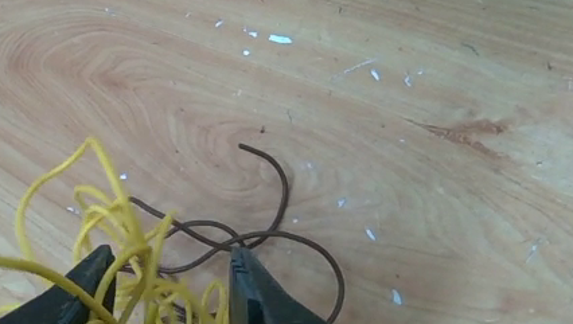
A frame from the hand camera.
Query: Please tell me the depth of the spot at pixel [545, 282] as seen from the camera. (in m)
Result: 0.175 meters
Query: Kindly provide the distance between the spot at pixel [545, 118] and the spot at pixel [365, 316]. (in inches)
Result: 3.2 inches
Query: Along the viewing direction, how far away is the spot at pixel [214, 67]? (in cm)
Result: 22.2 centimeters
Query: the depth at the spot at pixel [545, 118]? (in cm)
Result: 18.8 centimeters
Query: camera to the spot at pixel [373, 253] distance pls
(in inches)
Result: 7.4 inches
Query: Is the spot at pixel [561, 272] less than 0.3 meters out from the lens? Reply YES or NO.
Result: YES
